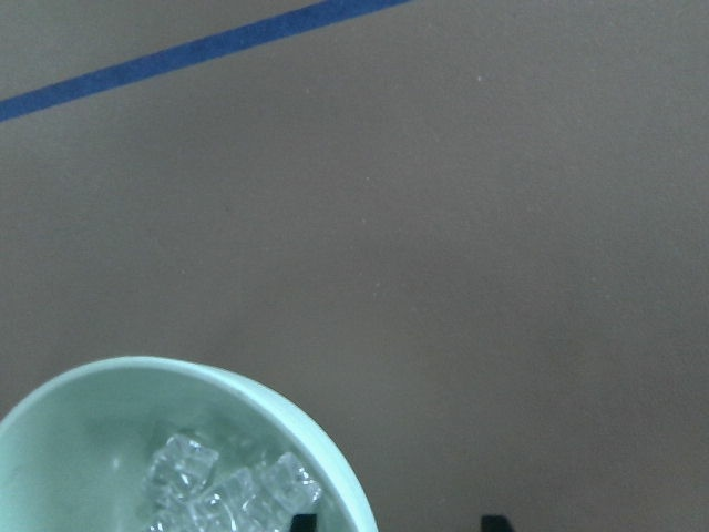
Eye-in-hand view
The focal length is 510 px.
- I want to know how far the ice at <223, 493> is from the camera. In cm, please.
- Close to 18.7cm.
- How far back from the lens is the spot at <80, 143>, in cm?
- Roughly 22.3cm from the viewpoint.
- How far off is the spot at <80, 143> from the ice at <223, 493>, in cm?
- Around 15.8cm.
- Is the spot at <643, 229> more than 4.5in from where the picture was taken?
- Yes
